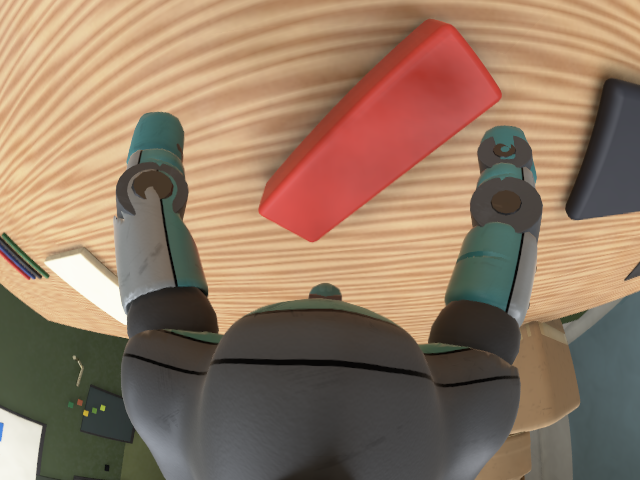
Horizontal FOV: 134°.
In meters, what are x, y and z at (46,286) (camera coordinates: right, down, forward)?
(-0.712, 0.121, 0.453)

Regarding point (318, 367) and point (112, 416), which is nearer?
point (318, 367)

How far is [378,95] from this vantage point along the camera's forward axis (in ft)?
0.37

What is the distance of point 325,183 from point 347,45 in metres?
0.08

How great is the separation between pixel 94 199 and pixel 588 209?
48.3 cm

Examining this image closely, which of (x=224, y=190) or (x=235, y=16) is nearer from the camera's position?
(x=235, y=16)

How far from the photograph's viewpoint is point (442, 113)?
116 millimetres

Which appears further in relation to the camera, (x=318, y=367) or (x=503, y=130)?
(x=503, y=130)

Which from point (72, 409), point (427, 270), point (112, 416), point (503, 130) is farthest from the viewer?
point (112, 416)

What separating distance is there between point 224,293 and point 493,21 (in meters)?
0.39

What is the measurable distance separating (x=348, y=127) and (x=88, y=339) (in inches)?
125.81

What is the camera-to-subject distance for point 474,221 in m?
0.07

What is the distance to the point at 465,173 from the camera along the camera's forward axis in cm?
18.1

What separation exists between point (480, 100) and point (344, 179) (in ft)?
0.28

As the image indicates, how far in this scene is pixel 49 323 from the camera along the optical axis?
1564 millimetres

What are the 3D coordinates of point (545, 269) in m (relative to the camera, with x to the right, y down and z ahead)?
(0.292, 0.038, 0.270)

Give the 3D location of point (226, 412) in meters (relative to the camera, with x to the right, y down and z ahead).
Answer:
(-0.011, 0.021, 0.028)

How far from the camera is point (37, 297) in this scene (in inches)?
22.18

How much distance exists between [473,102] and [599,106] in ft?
0.43

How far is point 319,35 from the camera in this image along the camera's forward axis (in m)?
0.12

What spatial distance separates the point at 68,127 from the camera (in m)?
0.15

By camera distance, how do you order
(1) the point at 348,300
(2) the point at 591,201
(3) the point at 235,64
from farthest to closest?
1. (1) the point at 348,300
2. (2) the point at 591,201
3. (3) the point at 235,64

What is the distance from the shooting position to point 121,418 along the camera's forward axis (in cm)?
202.6
